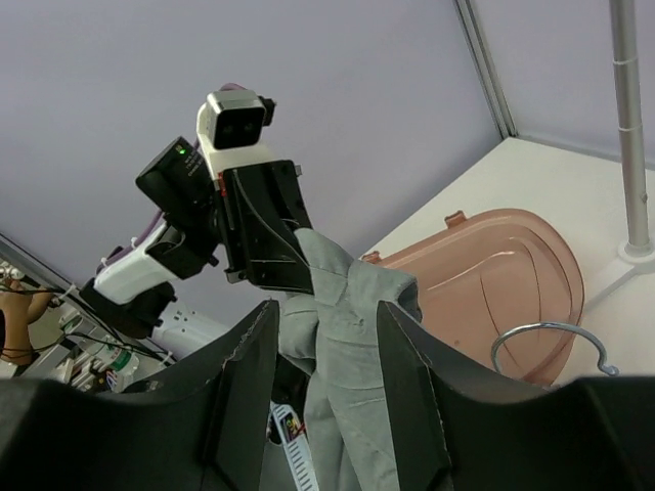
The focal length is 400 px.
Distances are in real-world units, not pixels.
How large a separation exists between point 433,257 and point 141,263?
501 mm

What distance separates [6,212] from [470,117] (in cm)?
101.7

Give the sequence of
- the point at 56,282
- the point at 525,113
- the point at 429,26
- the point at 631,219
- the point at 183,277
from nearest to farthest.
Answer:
the point at 183,277
the point at 631,219
the point at 56,282
the point at 429,26
the point at 525,113

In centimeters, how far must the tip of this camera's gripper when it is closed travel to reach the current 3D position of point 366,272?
12.6

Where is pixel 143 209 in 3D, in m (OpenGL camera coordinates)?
(-0.382, 0.083, -0.812)

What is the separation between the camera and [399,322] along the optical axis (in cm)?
11.4

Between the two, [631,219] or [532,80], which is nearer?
[631,219]

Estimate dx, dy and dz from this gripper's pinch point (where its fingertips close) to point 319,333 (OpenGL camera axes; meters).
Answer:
(-0.007, -0.040, -0.136)

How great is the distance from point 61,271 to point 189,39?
1.705 ft

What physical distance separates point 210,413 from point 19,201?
866 millimetres

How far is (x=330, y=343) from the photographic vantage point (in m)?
0.275

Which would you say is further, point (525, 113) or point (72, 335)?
point (525, 113)

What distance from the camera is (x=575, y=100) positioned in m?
0.797

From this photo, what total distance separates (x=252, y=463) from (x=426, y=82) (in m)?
0.963

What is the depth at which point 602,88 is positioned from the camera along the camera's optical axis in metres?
0.729

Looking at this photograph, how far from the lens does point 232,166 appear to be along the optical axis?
32.1 cm

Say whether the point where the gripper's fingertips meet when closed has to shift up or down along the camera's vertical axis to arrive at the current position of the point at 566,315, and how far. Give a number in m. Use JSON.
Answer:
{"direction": "down", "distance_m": 0.069}

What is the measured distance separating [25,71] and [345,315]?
2.363 feet

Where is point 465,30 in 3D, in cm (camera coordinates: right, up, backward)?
(30.1, 49.6, -89.5)

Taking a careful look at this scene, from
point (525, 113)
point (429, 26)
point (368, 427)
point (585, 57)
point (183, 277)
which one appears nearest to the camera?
point (368, 427)

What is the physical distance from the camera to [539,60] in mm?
808

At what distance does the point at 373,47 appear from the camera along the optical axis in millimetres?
837

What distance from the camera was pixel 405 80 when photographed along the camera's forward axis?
0.896m

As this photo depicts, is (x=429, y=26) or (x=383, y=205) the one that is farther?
(x=383, y=205)

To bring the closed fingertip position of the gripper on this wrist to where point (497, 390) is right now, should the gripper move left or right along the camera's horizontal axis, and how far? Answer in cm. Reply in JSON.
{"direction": "right", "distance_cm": 1.9}

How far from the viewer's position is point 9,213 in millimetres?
724

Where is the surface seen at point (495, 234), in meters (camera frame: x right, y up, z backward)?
(0.294, 0.027, -0.717)
